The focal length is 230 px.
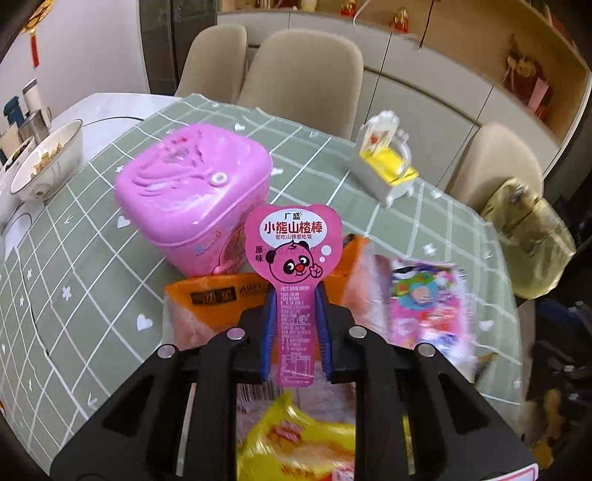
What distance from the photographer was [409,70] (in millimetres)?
589

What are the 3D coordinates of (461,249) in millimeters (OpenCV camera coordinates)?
(197, 15, 214)

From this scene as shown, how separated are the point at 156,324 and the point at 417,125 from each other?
987mm

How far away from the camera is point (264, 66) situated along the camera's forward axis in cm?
63.8

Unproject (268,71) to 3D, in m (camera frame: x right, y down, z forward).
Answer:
(-0.092, -0.584, 0.647)

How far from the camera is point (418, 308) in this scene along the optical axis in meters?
0.143

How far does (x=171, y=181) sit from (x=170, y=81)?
168.6 centimetres

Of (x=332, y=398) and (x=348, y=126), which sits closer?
(x=332, y=398)

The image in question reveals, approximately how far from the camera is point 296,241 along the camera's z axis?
116 millimetres

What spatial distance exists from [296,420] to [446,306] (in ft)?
0.423

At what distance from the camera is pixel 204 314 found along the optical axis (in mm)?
115

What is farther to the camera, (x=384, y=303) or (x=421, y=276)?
(x=421, y=276)

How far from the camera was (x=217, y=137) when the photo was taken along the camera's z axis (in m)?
0.117

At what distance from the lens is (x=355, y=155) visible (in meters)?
0.243

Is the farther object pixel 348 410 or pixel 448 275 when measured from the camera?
pixel 448 275

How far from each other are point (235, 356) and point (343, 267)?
8.3cm

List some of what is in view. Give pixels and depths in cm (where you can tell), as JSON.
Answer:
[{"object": "orange bag", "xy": [207, 303], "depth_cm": 11.8}, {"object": "yellow packet", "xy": [296, 440]}, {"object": "pink tin", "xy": [192, 185], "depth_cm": 9.7}, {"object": "pink-and-white packet", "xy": [426, 296], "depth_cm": 14.7}, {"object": "pink bear-shaped snack wrapper", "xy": [294, 241], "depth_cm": 11.6}]

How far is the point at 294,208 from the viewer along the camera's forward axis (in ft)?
0.385
